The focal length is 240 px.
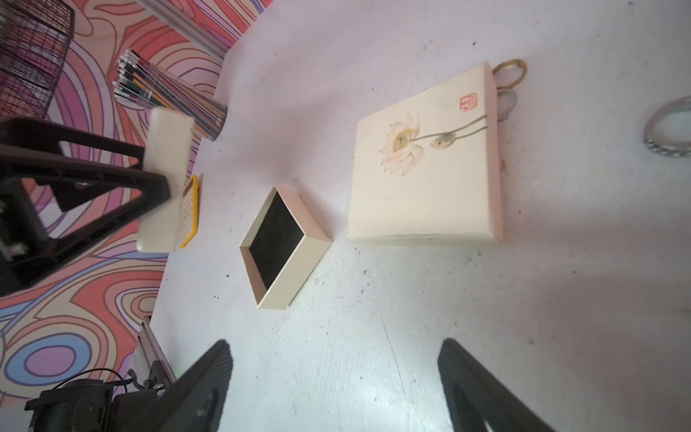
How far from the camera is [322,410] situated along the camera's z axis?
191mm

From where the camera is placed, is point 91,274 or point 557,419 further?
point 91,274

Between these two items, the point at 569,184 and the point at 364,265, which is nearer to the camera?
the point at 569,184

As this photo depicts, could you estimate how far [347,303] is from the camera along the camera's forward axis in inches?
7.91

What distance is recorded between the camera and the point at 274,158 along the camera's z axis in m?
0.350

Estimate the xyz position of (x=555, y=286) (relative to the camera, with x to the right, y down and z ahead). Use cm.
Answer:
(11.0, 3.3, 12.0)

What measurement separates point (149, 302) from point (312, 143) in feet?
1.929

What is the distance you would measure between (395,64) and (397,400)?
0.260 meters

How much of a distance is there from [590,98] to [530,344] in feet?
0.411

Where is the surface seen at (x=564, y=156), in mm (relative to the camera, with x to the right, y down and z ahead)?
(125, -29, 130)

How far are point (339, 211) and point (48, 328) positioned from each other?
0.668m

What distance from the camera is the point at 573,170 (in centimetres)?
12.7

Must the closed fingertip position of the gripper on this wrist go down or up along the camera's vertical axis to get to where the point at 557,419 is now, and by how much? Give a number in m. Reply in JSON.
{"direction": "down", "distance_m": 0.035}

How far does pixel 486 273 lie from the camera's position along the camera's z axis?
0.141 m

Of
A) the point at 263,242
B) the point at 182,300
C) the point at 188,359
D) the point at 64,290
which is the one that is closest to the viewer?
the point at 263,242

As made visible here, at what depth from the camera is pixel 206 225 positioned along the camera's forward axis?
46.0 centimetres

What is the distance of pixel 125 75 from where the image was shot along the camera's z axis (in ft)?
1.416

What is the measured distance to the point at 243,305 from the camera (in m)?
0.307

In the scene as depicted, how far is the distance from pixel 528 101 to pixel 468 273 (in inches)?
4.16

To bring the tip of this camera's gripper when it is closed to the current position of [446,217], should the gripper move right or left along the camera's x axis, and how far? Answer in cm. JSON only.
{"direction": "right", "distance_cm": 5.9}

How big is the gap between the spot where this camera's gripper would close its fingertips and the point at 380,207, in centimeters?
9.0

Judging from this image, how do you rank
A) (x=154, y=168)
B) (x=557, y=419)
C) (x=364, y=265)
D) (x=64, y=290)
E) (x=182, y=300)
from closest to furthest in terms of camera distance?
1. (x=557, y=419)
2. (x=154, y=168)
3. (x=364, y=265)
4. (x=182, y=300)
5. (x=64, y=290)

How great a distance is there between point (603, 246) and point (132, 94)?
2.110ft

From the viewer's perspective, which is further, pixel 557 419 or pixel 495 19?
pixel 495 19

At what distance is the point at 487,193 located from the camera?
11.9 cm

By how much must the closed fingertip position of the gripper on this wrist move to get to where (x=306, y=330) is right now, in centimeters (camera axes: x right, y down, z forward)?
(-2.6, 4.8, 12.8)

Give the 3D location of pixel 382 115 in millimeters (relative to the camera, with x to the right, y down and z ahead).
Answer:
(35, -69, 180)
